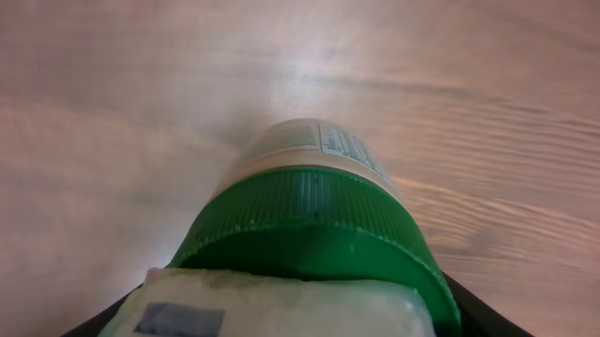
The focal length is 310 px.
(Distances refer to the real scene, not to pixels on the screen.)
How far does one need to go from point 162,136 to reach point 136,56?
0.262ft

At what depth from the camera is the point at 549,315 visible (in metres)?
0.435

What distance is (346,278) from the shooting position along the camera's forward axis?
6.5 centimetres

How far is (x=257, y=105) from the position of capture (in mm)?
320

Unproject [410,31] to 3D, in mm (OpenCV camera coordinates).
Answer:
(118, -149, 327)

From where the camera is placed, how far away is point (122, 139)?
0.307m

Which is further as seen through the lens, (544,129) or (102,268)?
(544,129)

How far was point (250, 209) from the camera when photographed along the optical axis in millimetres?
67

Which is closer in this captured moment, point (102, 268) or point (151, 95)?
point (151, 95)

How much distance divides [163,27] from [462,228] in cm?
41.1

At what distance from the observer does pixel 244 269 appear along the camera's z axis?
6.5 centimetres

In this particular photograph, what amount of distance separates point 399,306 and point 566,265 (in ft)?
1.686

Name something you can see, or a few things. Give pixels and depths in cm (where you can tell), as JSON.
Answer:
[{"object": "pale printed label", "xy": [323, 140]}, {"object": "wide green lid", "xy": [309, 225], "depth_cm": 6.1}]

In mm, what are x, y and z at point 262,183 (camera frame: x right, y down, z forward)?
(-9, 4, 76)

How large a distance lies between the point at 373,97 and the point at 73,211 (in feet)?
1.117

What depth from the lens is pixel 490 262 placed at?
15.81 inches

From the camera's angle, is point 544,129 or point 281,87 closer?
point 281,87

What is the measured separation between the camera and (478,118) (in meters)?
0.358
